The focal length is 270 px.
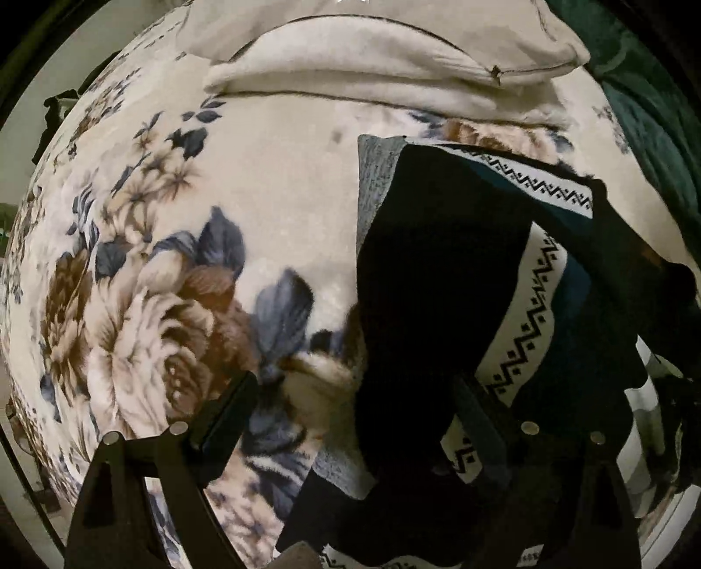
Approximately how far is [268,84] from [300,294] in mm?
159

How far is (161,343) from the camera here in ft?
0.455

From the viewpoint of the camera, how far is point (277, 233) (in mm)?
149

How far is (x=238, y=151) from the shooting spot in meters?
0.156

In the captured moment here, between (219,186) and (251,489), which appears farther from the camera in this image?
(219,186)

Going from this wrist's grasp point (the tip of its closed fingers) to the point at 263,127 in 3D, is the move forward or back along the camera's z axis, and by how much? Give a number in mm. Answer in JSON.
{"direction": "forward", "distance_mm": 27}

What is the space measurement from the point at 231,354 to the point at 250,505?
0.332ft

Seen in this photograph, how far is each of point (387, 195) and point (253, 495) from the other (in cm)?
19.2

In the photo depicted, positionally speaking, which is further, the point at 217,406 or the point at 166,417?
the point at 166,417

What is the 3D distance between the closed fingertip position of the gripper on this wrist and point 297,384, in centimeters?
3.2

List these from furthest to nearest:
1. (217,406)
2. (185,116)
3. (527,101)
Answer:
(185,116) → (527,101) → (217,406)

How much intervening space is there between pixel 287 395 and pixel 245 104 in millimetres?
215

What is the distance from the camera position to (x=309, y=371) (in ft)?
0.454

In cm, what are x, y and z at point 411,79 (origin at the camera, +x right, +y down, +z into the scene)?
(3.8, -14.1, 12.8)

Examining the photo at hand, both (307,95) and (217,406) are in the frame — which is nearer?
(217,406)

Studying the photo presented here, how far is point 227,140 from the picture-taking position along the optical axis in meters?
0.158

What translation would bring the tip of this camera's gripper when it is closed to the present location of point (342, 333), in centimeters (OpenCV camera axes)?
(-0.5, -1.5, 1.1)

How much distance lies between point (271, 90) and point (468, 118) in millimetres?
149

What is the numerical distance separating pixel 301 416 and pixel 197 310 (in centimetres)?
8.7

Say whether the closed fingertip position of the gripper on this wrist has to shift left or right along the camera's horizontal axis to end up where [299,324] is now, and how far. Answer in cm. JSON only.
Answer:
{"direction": "left", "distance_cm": 2.8}

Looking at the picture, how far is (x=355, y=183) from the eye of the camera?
152 mm

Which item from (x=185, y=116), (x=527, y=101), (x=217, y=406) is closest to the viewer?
(x=217, y=406)

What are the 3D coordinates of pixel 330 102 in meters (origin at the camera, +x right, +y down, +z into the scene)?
(-0.016, -0.141, 0.157)

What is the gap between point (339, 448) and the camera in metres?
0.126

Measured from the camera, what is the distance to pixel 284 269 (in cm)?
14.7

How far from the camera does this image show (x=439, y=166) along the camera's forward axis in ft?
0.417

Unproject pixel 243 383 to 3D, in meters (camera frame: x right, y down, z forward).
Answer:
(-0.044, 0.035, 0.098)
